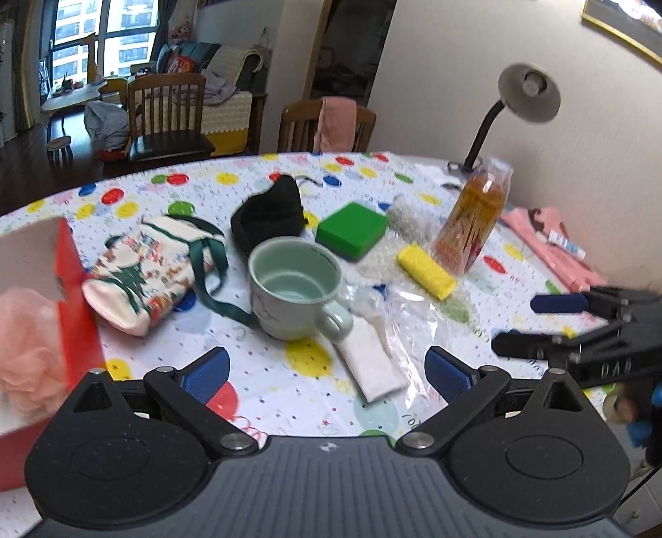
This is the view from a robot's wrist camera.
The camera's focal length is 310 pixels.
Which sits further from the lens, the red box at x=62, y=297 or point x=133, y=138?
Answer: Point x=133, y=138
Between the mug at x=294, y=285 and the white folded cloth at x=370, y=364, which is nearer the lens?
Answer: The white folded cloth
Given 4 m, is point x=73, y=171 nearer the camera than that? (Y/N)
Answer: Y
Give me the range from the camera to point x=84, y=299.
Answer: 0.236 m
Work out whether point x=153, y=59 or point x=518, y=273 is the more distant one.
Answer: Point x=153, y=59
